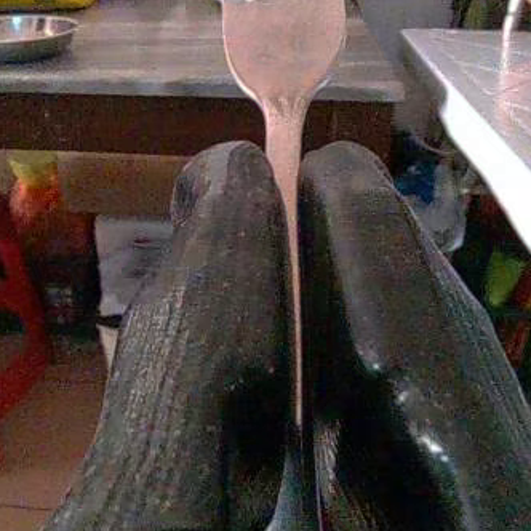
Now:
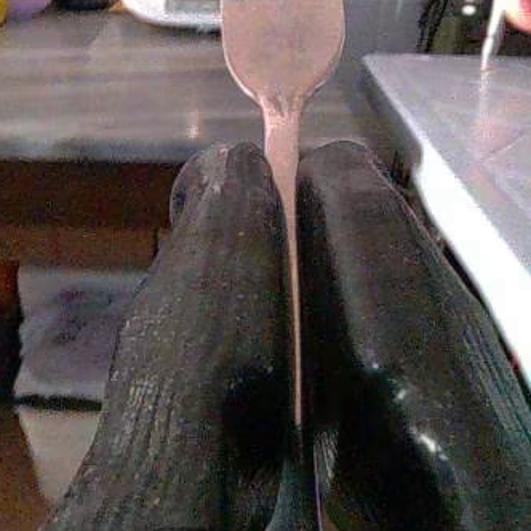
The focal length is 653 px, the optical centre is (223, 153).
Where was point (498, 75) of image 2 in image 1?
[517, 45]
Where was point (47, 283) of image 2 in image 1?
[120, 231]
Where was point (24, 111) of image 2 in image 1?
[135, 63]
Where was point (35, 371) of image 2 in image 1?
[117, 298]
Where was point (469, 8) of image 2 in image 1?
out of view
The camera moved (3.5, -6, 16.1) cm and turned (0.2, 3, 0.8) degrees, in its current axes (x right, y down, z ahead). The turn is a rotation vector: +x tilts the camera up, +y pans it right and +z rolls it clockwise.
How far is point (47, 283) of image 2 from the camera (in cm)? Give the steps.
Match in image 1: (120, 231)
Lens distortion: small
Without the rotation = (120, 231) rotated by (-0.2, -3, -0.8) degrees = (86, 236)
Disparity in y = 236 - 283 = -47 px
Pixels from centre = 236 - 153 = 83 px
Depth = (focal length * move down - pixels from centre * move ahead) / disparity = (653 * (-6) - 83 * 16.1) / (-47) = (-3918 - 1336.3) / (-47) = -5254.3 / (-47) = 111.8 cm
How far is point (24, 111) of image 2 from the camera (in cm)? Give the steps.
Match in image 1: (135, 63)
Lens distortion: small
Without the rotation = (135, 63) rotated by (-0.2, -3, -0.8) degrees = (99, 66)
Disparity in x = 99 - 24 = 75 px
Pixels from centre = 99 - 223 = -124 px
Depth = (focal length * move right - pixels from centre * move ahead) / disparity = (653 * 3.5 - (-124) * 16.1) / 75 = (2285.5 - (-1996.4)) / 75 = 4281.9 / 75 = 57.1 cm
